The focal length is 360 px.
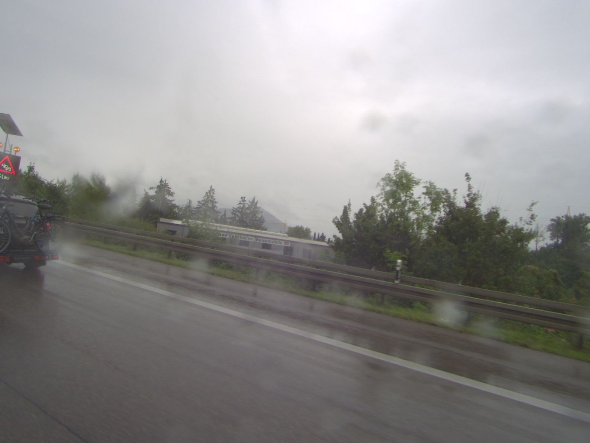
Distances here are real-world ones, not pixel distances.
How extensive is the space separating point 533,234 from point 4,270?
17138 mm

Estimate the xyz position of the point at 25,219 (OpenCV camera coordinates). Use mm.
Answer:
(-4560, -32, 6074)

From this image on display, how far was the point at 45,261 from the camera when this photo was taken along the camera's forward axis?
624 centimetres

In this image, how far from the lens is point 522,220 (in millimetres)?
14749

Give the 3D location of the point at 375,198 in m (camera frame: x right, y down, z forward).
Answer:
(3.96, -1.06, 17.92)

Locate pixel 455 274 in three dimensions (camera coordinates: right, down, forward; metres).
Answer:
(6.13, 1.95, 13.96)

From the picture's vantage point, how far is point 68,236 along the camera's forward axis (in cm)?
674

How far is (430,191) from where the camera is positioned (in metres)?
16.0

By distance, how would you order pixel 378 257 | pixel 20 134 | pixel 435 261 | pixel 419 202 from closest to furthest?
1. pixel 435 261
2. pixel 419 202
3. pixel 378 257
4. pixel 20 134

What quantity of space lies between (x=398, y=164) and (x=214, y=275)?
11.2 m

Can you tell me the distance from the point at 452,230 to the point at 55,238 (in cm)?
1411

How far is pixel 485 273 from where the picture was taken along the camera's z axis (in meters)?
15.2

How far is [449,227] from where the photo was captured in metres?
15.5

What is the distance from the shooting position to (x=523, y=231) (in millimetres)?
15065

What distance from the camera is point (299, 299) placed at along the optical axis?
8830 mm

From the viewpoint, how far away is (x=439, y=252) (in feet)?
46.3

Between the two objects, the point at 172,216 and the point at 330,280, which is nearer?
the point at 330,280

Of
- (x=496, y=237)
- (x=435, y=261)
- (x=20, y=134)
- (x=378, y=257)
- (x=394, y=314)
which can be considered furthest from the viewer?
(x=20, y=134)

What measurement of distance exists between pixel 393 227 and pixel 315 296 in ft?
29.2

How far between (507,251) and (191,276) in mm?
11376

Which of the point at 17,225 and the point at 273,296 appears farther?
the point at 273,296

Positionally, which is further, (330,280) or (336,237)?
(336,237)

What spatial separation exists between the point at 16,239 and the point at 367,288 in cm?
740
